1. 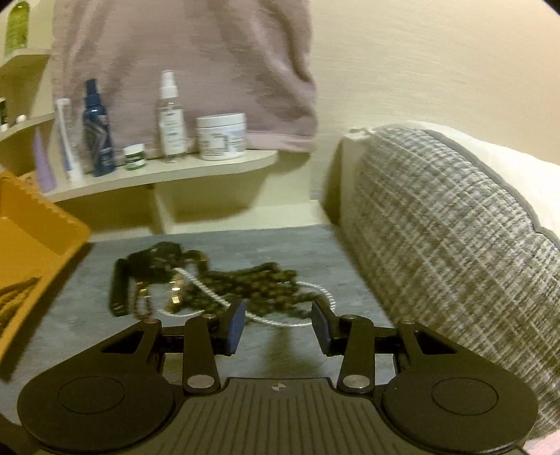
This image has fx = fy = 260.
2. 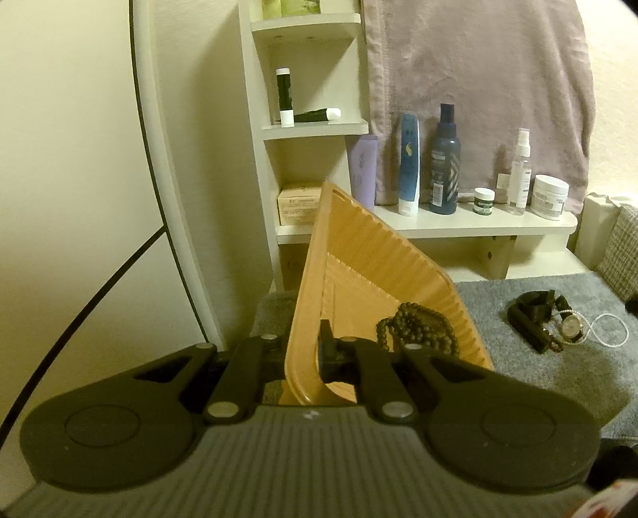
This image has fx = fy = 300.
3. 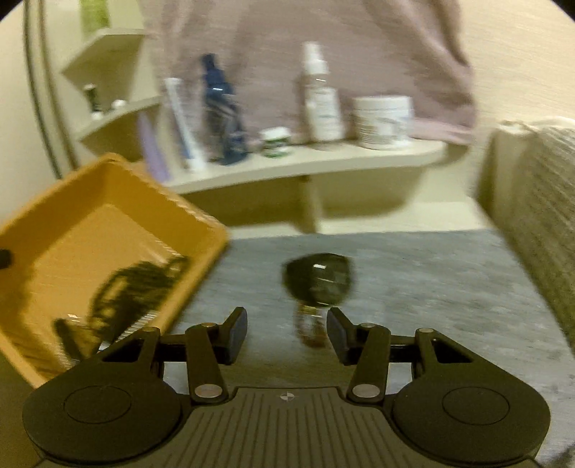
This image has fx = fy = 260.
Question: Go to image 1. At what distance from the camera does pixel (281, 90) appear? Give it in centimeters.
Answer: about 34.6 centimeters

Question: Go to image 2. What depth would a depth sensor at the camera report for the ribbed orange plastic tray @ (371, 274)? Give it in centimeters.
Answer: about 35.2 centimeters

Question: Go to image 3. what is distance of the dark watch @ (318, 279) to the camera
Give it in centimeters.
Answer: about 22.3 centimeters

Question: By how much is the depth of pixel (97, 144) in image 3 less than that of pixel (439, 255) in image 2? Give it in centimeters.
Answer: 12.9 centimeters

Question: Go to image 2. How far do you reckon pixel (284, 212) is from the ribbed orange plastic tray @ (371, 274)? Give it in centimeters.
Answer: about 13.4 centimeters

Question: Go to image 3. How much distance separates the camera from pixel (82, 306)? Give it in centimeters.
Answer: about 22.0 centimeters

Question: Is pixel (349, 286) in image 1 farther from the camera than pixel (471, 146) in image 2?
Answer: no

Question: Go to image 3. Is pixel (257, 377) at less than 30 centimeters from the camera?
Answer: yes

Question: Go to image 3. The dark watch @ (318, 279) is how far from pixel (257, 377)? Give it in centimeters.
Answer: about 9.4 centimeters

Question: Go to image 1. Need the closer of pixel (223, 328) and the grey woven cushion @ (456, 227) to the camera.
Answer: pixel (223, 328)

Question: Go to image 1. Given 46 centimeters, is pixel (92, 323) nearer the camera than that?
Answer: yes

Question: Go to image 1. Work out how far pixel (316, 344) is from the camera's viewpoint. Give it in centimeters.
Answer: about 19.4 centimeters

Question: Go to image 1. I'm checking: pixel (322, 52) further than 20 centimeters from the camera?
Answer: yes

